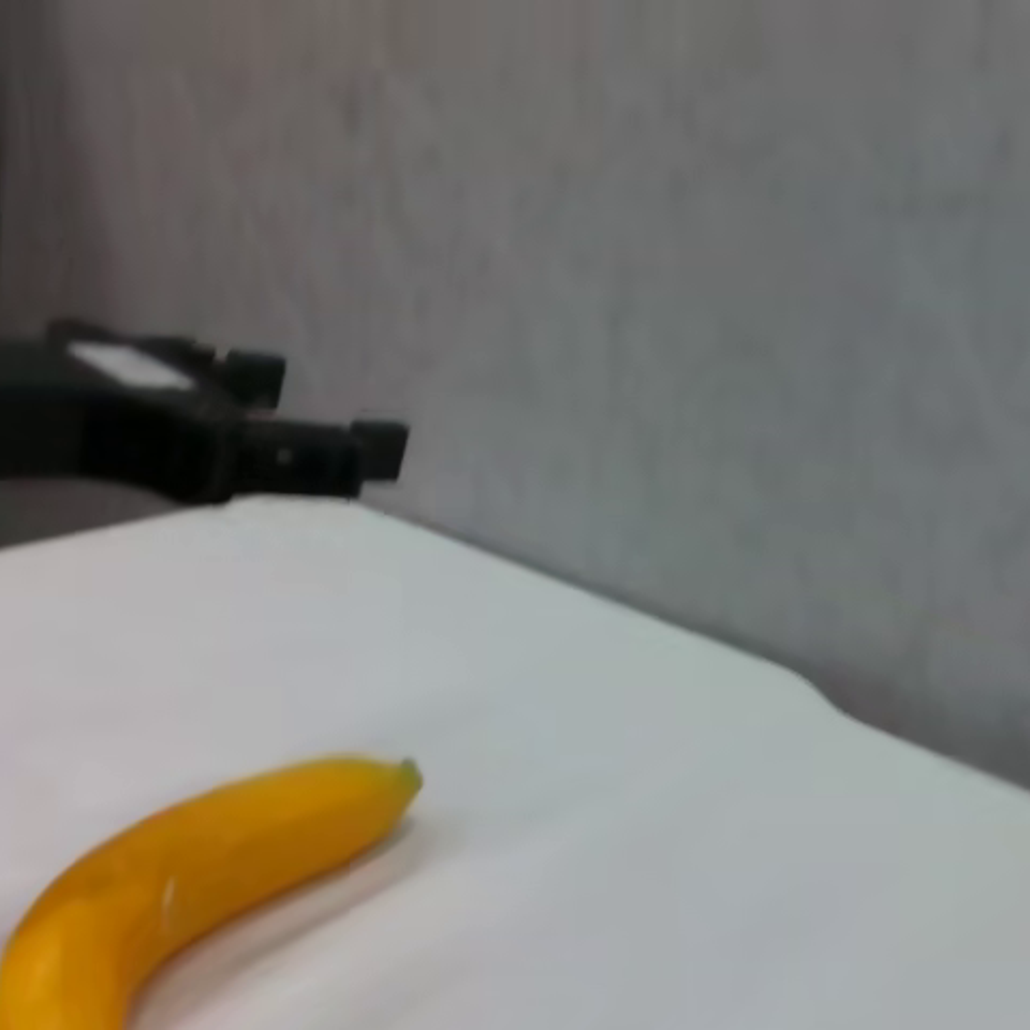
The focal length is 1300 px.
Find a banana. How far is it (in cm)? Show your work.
Pixel: (172, 870)
Endpoints: (146, 817), (222, 924)
Apparent span = √((222 - 146)² + (924 - 817)²) = 131 px
Physical span ≈ 4.2 cm
Depth = focal length × physical span / apparent span = 1300 × 4.2 / 131 = 41.7 cm
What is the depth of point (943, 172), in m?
0.566
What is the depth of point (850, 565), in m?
0.639
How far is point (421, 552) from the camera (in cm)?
78.7
